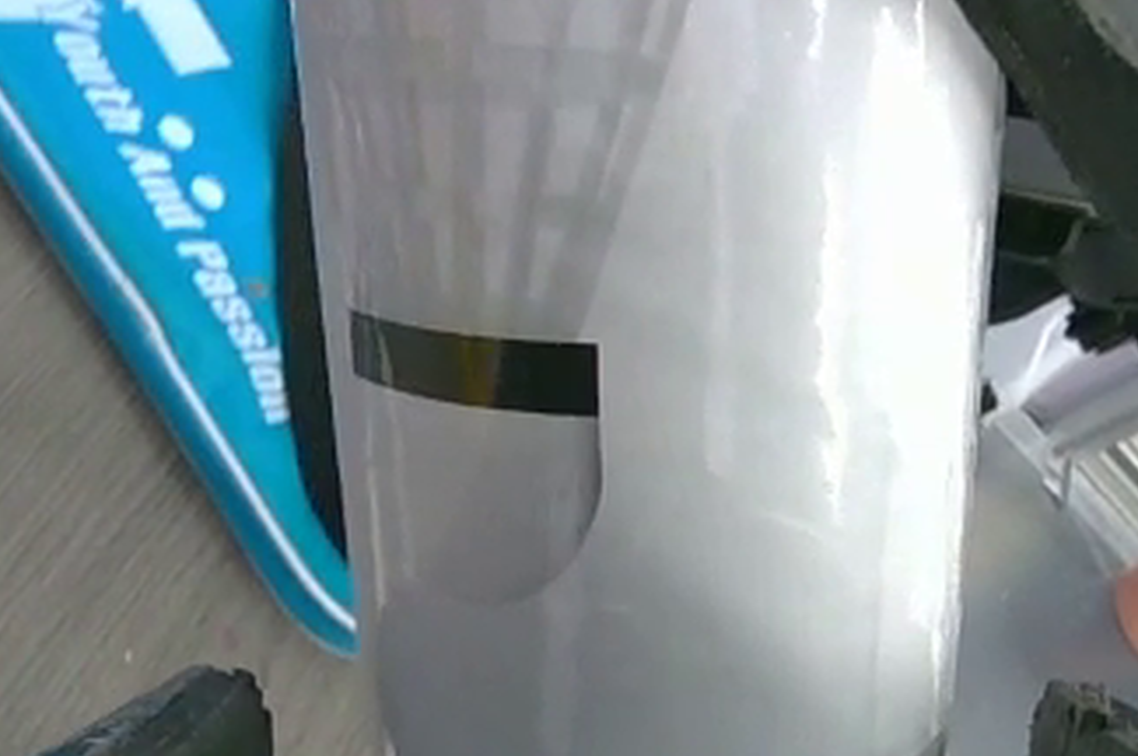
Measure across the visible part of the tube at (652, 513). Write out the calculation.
Actual size ≈ 5.6 cm
Endpoints: (356, 542), (966, 483)
Size in pixels = sqrt((966 - 356)^2 + (542 - 483)^2) = 613 px
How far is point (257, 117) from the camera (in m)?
0.501
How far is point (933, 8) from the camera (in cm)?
10.3
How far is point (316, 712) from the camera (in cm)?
43.3
